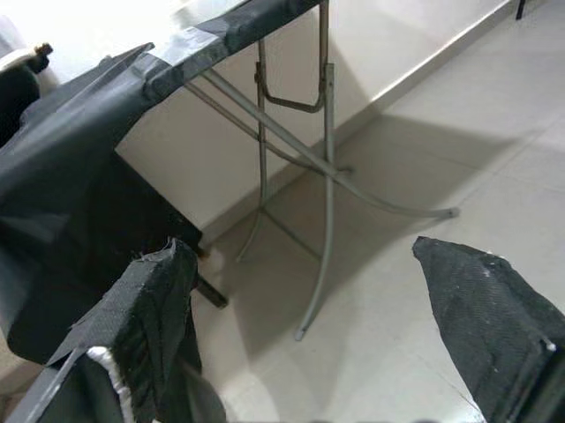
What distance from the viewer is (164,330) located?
0.259 feet

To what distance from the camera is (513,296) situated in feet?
0.225

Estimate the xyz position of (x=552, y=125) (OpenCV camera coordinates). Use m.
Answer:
(0.876, -0.284, 1.164)

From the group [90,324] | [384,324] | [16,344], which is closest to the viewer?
[90,324]

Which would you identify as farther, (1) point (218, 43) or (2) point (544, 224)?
(2) point (544, 224)

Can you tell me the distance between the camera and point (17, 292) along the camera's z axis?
0.359 meters

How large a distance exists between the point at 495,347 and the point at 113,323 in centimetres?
7.3

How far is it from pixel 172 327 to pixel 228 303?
3.927 feet

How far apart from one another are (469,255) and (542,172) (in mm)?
1205

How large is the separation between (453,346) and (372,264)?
1.022 m

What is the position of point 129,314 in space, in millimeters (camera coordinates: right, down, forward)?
(-28, 19, 66)

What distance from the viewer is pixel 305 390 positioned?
89.1 cm

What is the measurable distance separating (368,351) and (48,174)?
2.594 ft

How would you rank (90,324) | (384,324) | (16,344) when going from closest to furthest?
(90,324), (16,344), (384,324)

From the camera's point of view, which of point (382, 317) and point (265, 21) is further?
point (382, 317)

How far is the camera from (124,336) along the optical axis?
64 mm

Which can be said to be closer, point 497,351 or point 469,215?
point 497,351

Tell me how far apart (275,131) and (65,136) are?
0.467 meters

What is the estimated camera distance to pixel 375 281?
1025mm

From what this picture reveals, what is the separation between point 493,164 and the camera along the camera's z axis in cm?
115.6

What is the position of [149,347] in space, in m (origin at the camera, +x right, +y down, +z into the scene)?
(-0.026, 0.027, 0.072)

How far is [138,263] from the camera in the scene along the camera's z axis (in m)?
0.084

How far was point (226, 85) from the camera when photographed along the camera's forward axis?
0.666 metres
